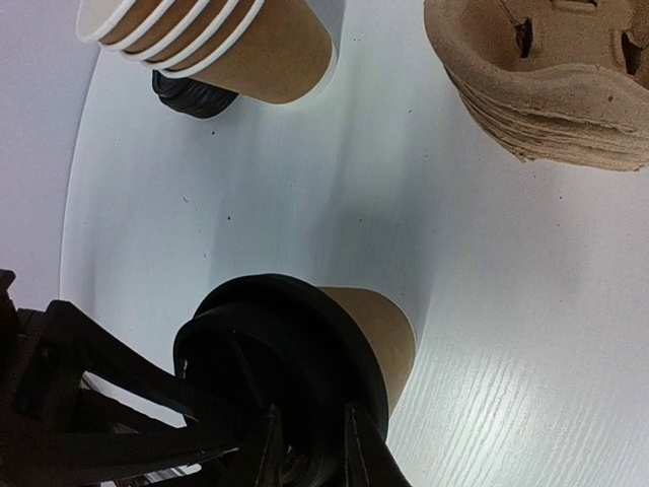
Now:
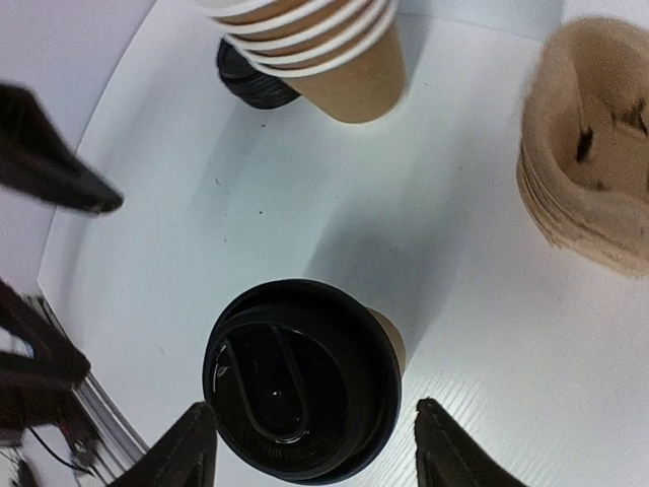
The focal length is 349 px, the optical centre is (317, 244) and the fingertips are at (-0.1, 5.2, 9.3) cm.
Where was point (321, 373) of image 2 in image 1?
[273, 374]
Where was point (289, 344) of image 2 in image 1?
[240, 348]
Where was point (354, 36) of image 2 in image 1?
[231, 9]
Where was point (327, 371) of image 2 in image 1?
[277, 370]
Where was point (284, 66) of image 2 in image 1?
[182, 65]
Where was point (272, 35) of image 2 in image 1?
[150, 39]
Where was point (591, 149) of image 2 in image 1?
[534, 38]
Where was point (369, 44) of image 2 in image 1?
[254, 12]
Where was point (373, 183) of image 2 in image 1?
[328, 155]
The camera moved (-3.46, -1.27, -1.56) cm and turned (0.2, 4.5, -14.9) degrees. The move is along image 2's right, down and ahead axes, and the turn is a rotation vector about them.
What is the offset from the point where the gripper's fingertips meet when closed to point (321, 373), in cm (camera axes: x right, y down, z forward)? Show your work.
Match in image 1: (273, 374)
Lens distortion: small
With the camera's turn undone = (273, 374) rotated by (-0.2, -4.5, 14.9) degrees = (212, 358)
Disparity in x = 212 − 321 = -109 px
Pixels from centre = 212 − 317 = -105 px
Depth = (focal length × move right − pixels from centre × move ahead) ÷ disparity = (349 × (-3.46) − (-105) × (-1.56)) ÷ (-109) = (-1207.54 − 163.8) ÷ (-109) = -1371.34 ÷ (-109) = 12.6 cm
Right of the camera ≈ 0.2 cm
Down from the camera ≈ 4.9 cm
From the fingertips = (right, down, depth) − fingertips = (0.2, 4.9, 12.6) − (-0.1, 5.2, 9.3) = (0.3, -0.3, 3.3) cm
Between the fingers? no
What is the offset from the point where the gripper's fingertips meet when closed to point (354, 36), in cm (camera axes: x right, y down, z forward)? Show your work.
Match in image 1: (231, 9)
Lens distortion: too large to triangulate
Depth by eye ≈ 13.3 cm
Right of the camera ≈ 1.6 cm
Down from the camera ≈ -9.1 cm
From the fingertips = (right, down, depth) − fingertips = (1.6, -9.1, 13.3) − (-0.1, 5.2, 9.3) = (1.7, -14.3, 4.0) cm
Between the fingers? no
